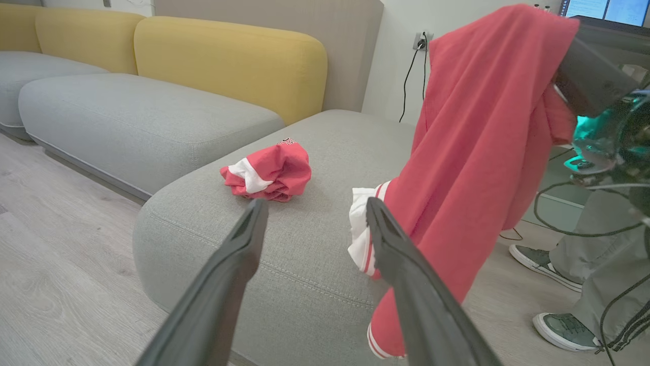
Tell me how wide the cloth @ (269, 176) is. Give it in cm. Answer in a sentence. I'd put it at 14.5 cm.
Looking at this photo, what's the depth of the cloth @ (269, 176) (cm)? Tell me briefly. 43.5 cm.
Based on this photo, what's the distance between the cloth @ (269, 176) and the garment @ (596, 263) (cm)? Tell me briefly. Close to 103.7 cm.
